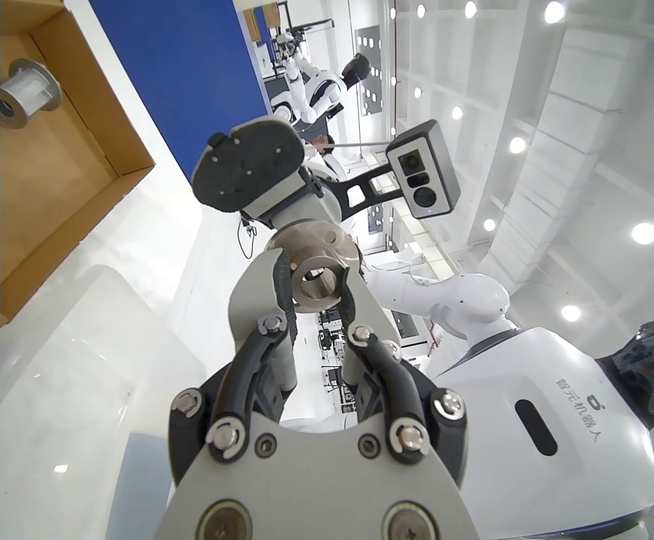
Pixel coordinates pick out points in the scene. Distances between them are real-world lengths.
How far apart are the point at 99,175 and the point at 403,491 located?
0.488m

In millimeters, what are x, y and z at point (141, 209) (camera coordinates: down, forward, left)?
(-118, 422, 316)

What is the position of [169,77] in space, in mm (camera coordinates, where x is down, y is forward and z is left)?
(-491, 569, 368)

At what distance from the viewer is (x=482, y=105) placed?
3.638 metres

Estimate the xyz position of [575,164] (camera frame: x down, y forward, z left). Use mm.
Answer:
(-1281, 2576, -2970)

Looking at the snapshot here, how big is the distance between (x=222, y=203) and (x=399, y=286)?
1.588 feet

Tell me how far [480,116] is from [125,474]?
529.5 centimetres

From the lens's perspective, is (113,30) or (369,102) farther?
(369,102)

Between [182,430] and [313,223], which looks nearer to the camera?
[182,430]

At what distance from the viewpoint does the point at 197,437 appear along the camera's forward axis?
0.064m

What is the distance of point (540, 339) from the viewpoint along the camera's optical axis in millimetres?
373

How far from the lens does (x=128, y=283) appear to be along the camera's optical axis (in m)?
0.357

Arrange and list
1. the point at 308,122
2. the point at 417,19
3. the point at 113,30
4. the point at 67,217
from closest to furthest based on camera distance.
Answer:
the point at 67,217 < the point at 113,30 < the point at 308,122 < the point at 417,19

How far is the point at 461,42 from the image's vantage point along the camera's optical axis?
3.658 meters

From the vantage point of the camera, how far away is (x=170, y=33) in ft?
1.706

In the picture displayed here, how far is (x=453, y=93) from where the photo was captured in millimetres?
4163

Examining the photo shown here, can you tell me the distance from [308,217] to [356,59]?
2543 millimetres

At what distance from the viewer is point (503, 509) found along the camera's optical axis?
27.3cm

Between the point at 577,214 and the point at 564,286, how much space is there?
106.6 cm

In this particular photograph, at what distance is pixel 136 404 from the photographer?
0.315m

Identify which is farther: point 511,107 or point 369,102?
point 369,102

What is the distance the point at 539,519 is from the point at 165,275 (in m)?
0.653

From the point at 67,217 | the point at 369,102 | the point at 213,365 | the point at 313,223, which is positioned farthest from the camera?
the point at 369,102
